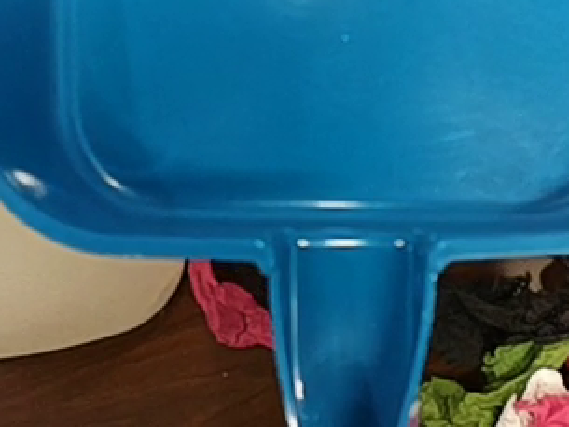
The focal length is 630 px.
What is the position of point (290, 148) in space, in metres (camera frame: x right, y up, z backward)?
(0.001, 0.011, -0.102)

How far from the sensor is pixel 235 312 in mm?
306

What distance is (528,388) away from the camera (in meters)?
0.231

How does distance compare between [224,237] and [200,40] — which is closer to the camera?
[224,237]

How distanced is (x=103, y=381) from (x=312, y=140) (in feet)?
0.857

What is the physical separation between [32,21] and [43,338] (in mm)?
234

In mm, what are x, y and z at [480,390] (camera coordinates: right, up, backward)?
(85, -79, -259)

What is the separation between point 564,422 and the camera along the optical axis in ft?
0.696

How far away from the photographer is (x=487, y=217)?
9.4 cm

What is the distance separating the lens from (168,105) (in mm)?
102

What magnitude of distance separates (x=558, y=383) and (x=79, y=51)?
216mm

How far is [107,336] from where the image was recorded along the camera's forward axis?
31.9cm

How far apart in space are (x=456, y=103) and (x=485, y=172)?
13 mm

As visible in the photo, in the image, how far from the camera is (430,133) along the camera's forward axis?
100 mm

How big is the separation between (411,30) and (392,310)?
49 mm

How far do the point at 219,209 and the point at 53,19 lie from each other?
44 mm

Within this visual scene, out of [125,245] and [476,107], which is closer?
[125,245]

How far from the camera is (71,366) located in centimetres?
32.8

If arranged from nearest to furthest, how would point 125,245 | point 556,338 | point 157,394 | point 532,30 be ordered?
1. point 125,245
2. point 532,30
3. point 556,338
4. point 157,394

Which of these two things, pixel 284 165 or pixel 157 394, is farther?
pixel 157 394

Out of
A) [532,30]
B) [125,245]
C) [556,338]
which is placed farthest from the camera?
[556,338]

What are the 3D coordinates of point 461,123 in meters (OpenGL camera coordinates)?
(0.029, 0.015, -0.100)

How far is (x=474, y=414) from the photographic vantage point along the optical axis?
24.3 cm
